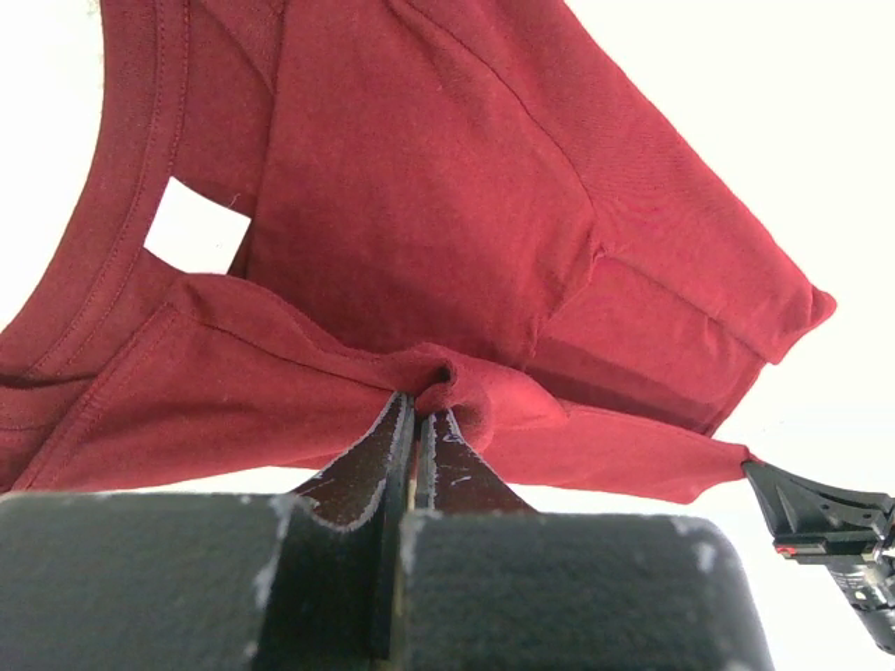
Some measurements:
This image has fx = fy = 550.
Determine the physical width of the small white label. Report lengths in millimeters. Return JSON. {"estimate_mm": 33}
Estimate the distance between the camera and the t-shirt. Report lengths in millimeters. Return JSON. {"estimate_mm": 293}
